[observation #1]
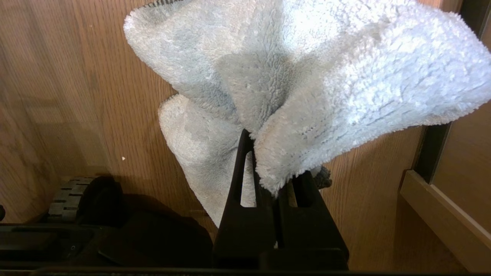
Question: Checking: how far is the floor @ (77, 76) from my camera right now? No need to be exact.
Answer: 43 cm

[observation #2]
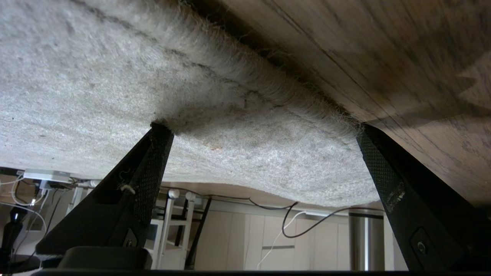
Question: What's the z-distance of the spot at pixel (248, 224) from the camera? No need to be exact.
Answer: 213 cm

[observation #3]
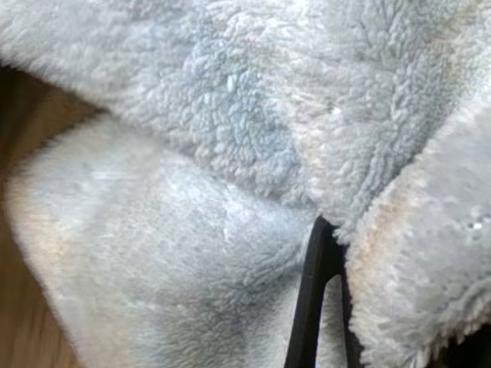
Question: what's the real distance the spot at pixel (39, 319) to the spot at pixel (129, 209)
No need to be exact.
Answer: 8 cm

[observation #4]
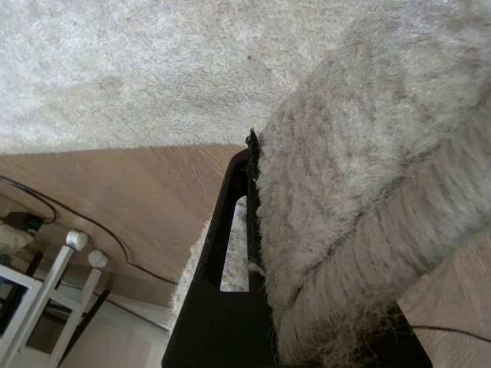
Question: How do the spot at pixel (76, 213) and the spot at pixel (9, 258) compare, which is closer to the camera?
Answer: the spot at pixel (76, 213)

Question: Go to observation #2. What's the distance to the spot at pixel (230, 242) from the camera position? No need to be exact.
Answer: 200 cm

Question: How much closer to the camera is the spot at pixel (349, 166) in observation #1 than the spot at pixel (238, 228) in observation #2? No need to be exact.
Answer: 169 cm

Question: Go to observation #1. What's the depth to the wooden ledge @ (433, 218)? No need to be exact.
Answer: 33 cm

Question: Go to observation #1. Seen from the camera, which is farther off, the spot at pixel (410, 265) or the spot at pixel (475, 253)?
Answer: the spot at pixel (410, 265)

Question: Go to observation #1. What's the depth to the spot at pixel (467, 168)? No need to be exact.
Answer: 29 cm

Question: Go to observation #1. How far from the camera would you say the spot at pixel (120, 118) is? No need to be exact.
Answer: 46 cm

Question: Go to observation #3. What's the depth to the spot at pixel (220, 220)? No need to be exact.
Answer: 15 cm

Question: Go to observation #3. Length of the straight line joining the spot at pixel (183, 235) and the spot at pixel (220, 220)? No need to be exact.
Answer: 1 cm

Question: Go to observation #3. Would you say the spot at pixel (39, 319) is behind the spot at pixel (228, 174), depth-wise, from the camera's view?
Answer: yes

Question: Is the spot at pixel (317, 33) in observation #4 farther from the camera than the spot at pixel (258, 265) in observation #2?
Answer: no

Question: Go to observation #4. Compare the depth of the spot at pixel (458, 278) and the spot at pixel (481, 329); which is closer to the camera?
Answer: the spot at pixel (458, 278)

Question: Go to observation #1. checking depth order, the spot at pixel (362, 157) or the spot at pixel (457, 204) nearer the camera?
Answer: the spot at pixel (457, 204)

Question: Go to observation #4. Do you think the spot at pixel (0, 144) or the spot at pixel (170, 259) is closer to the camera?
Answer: the spot at pixel (0, 144)

